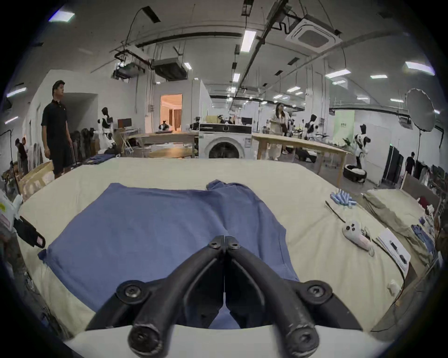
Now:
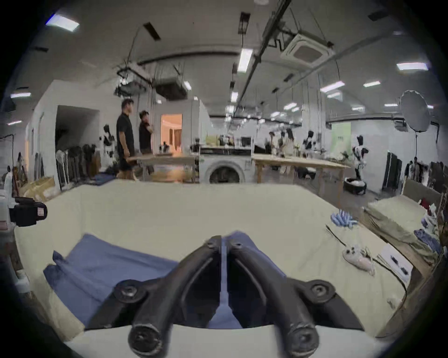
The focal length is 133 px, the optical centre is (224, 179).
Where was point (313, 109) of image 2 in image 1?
[317, 94]
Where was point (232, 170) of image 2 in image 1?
[232, 147]
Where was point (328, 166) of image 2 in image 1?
[329, 150]
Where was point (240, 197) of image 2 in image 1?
[239, 171]
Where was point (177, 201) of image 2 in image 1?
[175, 173]
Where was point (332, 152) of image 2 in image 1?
[334, 137]
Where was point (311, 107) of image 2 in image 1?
[315, 91]
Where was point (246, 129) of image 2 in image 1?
[247, 110]
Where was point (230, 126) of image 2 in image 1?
[231, 106]
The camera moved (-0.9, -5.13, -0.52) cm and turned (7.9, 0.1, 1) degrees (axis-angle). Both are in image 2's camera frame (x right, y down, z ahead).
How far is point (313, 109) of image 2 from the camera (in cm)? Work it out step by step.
In image 1: (317, 94)
Lens distortion: too large to triangulate
Depth by eye ~ 491.0 cm
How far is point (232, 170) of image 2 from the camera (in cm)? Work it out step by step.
In image 1: (232, 147)
Lens distortion: small
Without the rotation = (232, 147) rotated by (-7.9, -0.1, -1) degrees = (231, 166)
Shift in y = 166 - 170 = -4 px, too small to triangulate
Depth by eye ~ 151.5 cm
